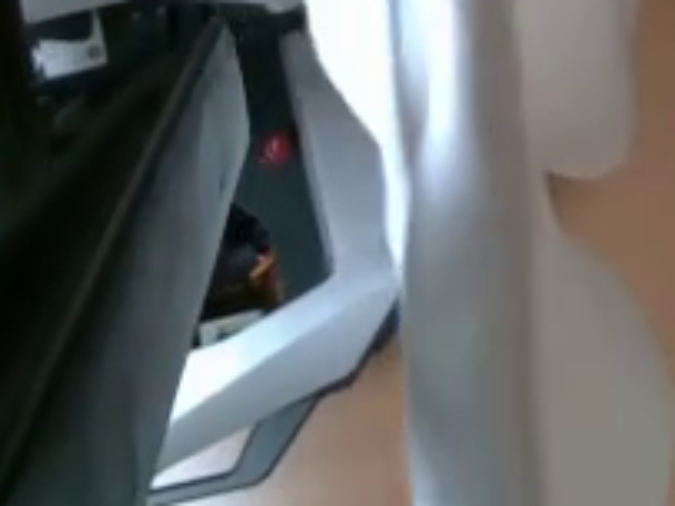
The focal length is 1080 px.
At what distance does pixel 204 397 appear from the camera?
3.377 ft

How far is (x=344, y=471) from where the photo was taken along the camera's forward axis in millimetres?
1301

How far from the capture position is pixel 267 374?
1.027 m

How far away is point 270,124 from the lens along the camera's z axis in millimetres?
1026

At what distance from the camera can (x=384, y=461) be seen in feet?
4.232
